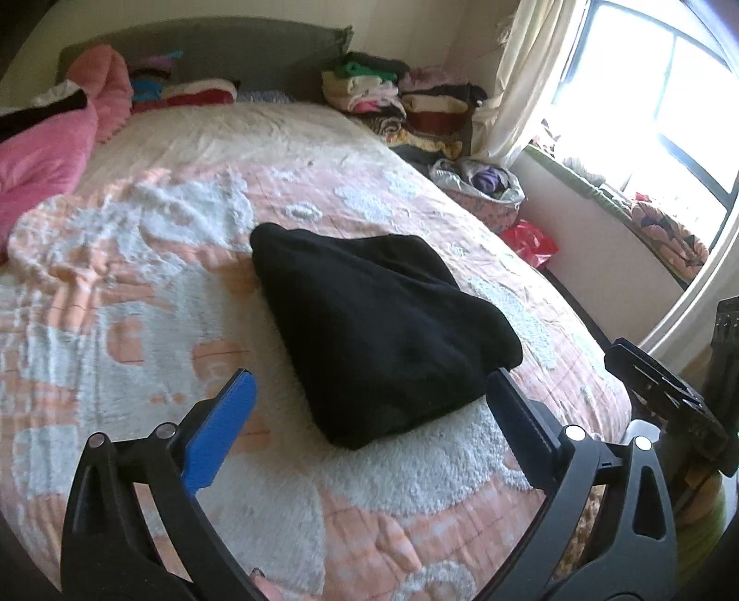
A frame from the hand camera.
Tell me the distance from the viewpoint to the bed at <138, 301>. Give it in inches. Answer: 8.8
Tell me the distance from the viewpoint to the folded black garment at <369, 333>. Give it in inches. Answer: 8.1
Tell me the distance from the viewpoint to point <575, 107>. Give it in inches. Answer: 51.2
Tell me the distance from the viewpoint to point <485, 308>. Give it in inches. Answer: 10.0
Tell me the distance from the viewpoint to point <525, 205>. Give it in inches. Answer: 61.4
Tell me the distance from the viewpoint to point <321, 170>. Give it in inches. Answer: 24.5
